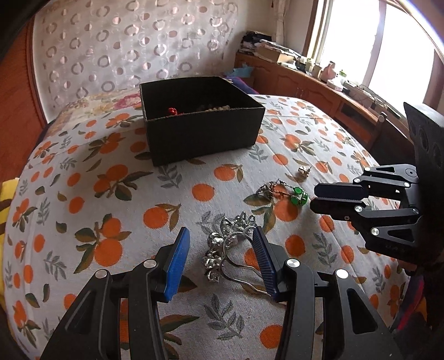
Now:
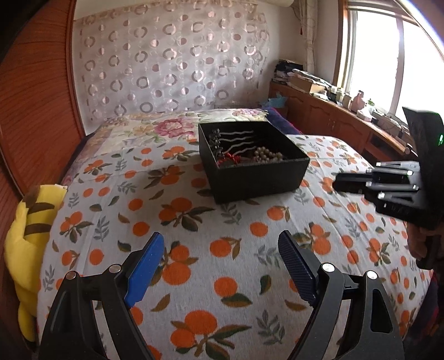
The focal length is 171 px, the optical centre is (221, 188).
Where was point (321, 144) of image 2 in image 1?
[284, 104]
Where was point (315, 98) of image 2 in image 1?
[283, 67]
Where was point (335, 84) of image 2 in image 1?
[305, 55]
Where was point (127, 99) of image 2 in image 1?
[88, 80]
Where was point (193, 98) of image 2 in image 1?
[155, 73]
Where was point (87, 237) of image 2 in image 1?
[32, 224]
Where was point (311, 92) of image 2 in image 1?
[279, 61]
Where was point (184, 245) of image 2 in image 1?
[116, 218]
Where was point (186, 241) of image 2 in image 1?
[119, 212]
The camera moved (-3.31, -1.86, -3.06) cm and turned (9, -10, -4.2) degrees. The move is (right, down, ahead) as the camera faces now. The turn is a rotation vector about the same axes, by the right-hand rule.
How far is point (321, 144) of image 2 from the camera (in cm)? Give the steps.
Match in image 1: (284, 104)
Lens distortion: too large to triangulate
Depth: about 36.5 cm
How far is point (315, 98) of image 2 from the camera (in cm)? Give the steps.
Match in image 1: (283, 67)
Lens distortion: too large to triangulate
Depth: about 130.9 cm
